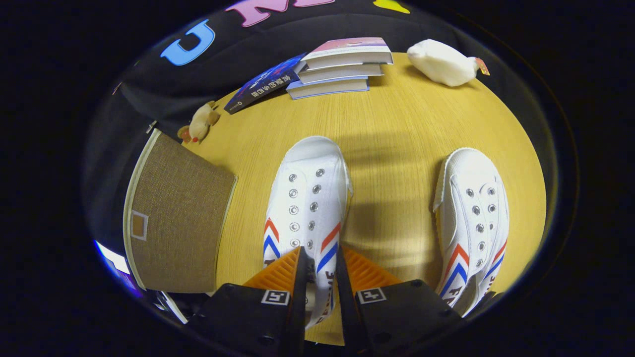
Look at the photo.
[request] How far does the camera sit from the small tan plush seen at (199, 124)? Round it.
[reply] 15in.
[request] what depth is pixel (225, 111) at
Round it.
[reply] 17in.
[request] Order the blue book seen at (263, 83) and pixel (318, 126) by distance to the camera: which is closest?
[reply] Pixel (318, 126).
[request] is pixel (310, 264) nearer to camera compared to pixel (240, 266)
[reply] Yes.
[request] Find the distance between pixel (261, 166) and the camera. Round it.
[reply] 10in.
